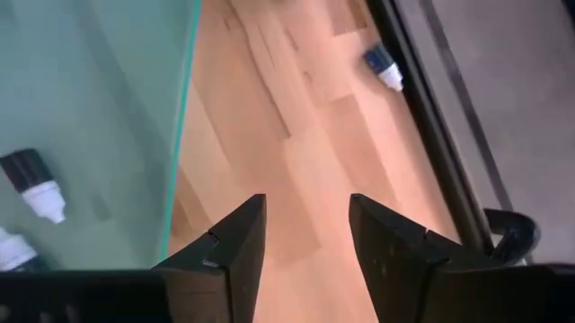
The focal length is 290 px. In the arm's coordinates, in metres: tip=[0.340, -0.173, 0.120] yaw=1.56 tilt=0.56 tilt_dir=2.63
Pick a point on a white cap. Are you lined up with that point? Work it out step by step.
White cap: at (42, 196)
Spot straight below the gripper: (252, 204)
Gap right in the picture ≈ -0.139 m
Gap up in the picture ≈ 0.005 m
Picture right, in the arm's axes = (cos(yaw), sin(yaw)) = (cos(1.56), sin(1.56)) = (0.011, 1.000)
Picture up, in the arm's axes = (-sin(yaw), cos(yaw)) = (-1.000, 0.011)
Move = gap right × picture right + gap up × picture up = -0.139 × (0.011, 1.000) + 0.005 × (-1.000, 0.011) = (-0.007, -0.139) m
Target = tip + move = (0.340, -0.173) + (-0.007, -0.139) = (0.333, -0.312) m
Distance to move = √((-0.007)² + (-0.139)²) = 0.139 m
Lined up (within 0.02 m)? 0.139 ≥ 0.02, so no
